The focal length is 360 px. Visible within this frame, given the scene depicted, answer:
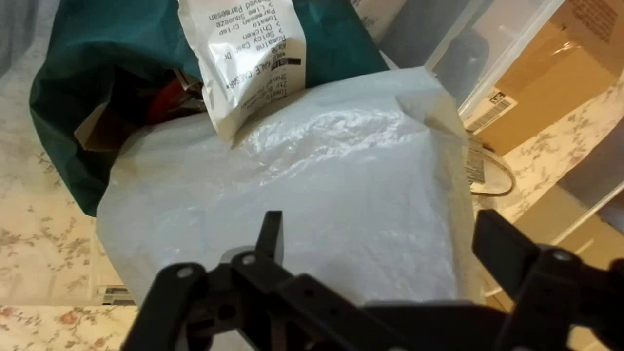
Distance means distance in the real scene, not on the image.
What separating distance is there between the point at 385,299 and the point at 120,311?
769 millimetres

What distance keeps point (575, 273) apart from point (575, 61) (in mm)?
518

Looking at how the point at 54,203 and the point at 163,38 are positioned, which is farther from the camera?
the point at 54,203

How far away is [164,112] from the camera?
0.314m

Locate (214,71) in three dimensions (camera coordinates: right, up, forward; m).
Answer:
(-0.067, 0.072, 0.241)

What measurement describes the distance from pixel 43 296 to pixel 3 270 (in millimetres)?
93

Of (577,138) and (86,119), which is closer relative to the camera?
(86,119)

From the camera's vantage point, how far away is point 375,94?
0.754ft

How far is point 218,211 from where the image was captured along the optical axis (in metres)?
0.245

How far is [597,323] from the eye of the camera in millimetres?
114

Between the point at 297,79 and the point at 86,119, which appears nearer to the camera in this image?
the point at 297,79

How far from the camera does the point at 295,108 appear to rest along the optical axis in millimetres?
245

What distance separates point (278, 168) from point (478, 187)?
41.6 cm

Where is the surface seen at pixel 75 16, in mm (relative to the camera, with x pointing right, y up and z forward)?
(-185, 125, 278)

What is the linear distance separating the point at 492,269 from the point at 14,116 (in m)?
0.564

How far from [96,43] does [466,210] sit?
0.882 ft

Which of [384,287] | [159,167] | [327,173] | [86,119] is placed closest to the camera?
[384,287]

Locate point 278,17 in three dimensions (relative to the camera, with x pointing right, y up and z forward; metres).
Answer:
(-0.023, 0.106, 0.237)

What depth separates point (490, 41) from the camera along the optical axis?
37.6cm

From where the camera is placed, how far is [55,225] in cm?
57.8

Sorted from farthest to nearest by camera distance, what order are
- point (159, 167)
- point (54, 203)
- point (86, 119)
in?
1. point (54, 203)
2. point (86, 119)
3. point (159, 167)

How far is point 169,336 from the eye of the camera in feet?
0.271

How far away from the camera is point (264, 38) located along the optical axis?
236mm
